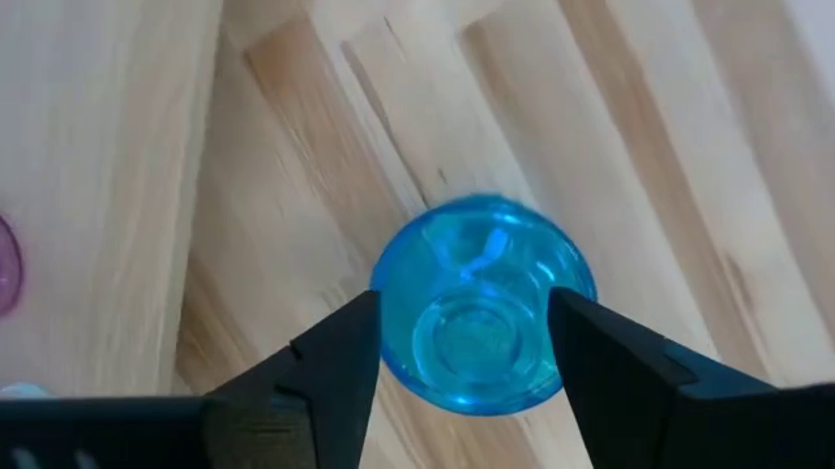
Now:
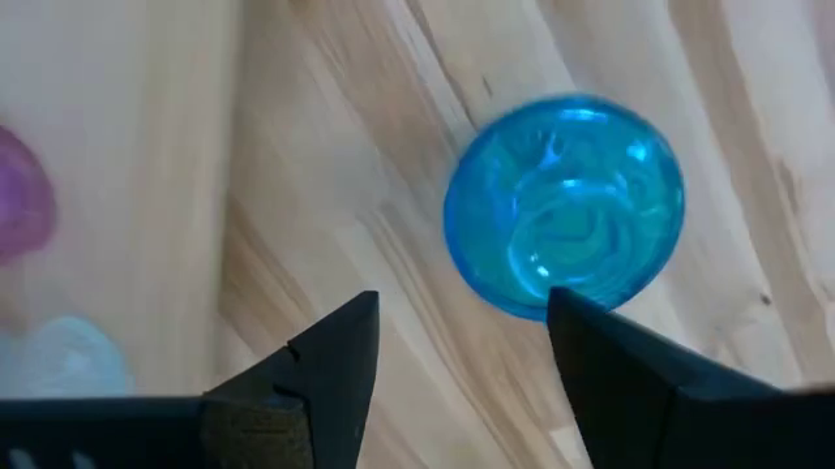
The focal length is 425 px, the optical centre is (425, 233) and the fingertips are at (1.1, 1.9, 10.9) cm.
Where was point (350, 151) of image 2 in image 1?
[312, 228]
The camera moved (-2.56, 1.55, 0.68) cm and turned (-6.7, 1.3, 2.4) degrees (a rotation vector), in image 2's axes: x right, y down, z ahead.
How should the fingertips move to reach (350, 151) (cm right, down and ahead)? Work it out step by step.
Same point in image 1: (312, 228)
Lens distortion: small
With the camera's turn undone = (312, 228) rotated by (6.7, -1.3, -2.4) degrees = (300, 183)
Parallax in x = 300 - 350 = -50 px
Pixels from centre = 300 - 425 = -125 px
Depth = (focal length × move right - pixels from centre × move ahead) / parallax = (425 × (-2.56) - (-125) × 0.68) / (-50) = (-1088 - (-85)) / (-50) = -1003 / (-50) = 20.1 cm
Right of the camera = (x - centre x) × depth / focal length = (350 - 425) × 20.1 / 425 = -3.5 cm
Down from the camera = (y - centre y) × depth / focal length = (151 - 233) × 20.1 / 425 = -3.9 cm
From the fingertips = (right, down, depth) - fingertips = (-3.5, -3.9, 20.1) - (1.1, 1.9, 10.9) = (-4.6, -5.8, 9.2) cm
If I closed now, would that point be between the fingertips? no
